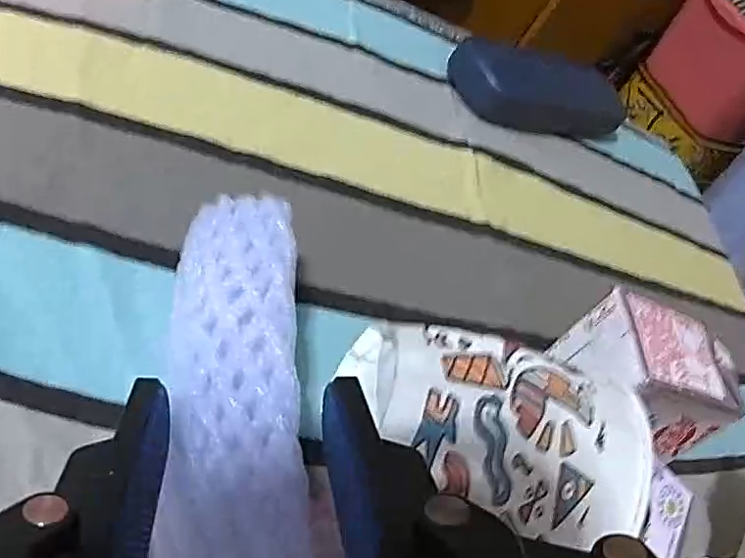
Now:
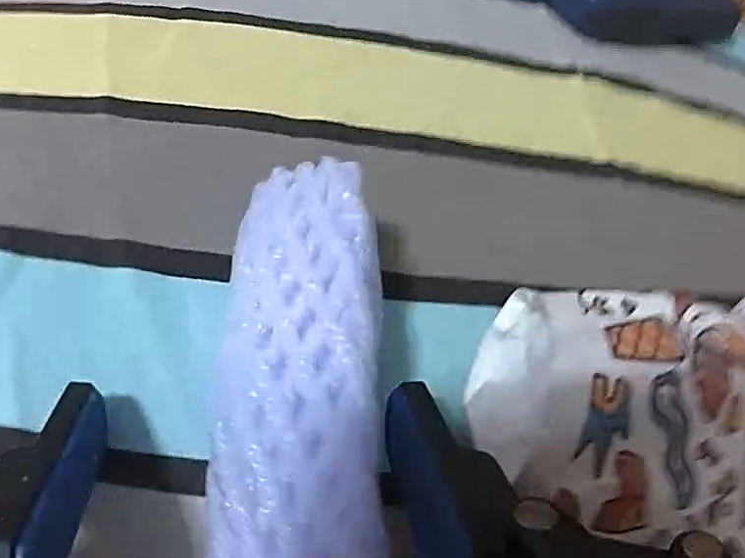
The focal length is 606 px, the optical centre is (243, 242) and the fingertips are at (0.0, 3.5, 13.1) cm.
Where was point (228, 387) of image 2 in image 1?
[179, 359]
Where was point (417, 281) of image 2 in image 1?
[318, 291]
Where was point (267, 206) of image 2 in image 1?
[215, 223]
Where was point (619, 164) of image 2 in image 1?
[493, 226]
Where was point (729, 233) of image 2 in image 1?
[577, 292]
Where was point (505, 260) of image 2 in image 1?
[389, 288]
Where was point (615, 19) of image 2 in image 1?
[509, 107]
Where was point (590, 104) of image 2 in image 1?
[476, 174]
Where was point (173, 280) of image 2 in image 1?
[127, 263]
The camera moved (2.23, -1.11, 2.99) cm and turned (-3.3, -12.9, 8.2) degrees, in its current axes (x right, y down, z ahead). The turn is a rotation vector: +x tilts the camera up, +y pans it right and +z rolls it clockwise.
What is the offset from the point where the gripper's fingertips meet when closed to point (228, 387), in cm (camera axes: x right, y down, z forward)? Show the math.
Same point in image 1: (179, 359)
Lens distortion: small
Corrected for the turn = (179, 359) rotated by (3.3, 12.9, -8.2) degrees = (330, 322)
Parallax in x = 330 - 228 = 102 px
Pixels from centre = 330 - 243 = 87 px
Depth = (focal length * move right - pixels from centre * move ahead) / parallax = (606 * 2.23 - 87 * 2.99) / 102 = (1351.38 - 260.13) / 102 = 1091.25 / 102 = 10.7 cm
Right of the camera = (x - centre x) * depth / focal length = (228 - 243) * 10.7 / 606 = -0.3 cm
Down from the camera = (y - centre y) * depth / focal length = (387 - 242) * 10.7 / 606 = 2.6 cm
Offset = (right, down, depth) - fingertips = (-0.3, 2.6, 10.7) - (0.0, 3.5, 13.1) = (-0.3, -0.9, -2.4) cm
Between the fingers? maybe
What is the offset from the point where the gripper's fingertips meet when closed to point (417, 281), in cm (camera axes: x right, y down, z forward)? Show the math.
Same point in image 1: (318, 291)
Lens distortion: too large to triangulate
Estimated depth ≈ 14.5 cm
Right of the camera ≈ 4.3 cm
Down from the camera ≈ 1.0 cm
Offset = (right, down, depth) - fingertips = (4.3, 1.0, 14.5) - (0.0, 3.5, 13.1) = (4.3, -2.5, 1.4) cm
Between the fingers? no
